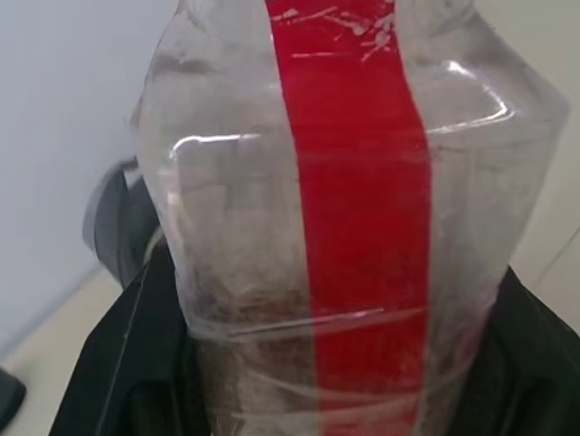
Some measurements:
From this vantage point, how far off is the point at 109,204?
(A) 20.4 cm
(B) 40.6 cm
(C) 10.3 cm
B
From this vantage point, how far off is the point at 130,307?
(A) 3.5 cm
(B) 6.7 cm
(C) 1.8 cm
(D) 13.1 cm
B
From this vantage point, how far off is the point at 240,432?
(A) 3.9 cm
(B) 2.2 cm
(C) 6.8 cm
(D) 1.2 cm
C
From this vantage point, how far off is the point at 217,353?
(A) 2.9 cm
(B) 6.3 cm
B
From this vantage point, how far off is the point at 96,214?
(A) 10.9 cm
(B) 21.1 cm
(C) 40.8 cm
C
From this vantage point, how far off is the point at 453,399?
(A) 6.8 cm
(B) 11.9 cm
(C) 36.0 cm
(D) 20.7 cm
A
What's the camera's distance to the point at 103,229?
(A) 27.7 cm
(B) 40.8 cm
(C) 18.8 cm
B
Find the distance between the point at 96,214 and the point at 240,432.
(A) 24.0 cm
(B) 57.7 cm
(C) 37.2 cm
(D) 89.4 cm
C
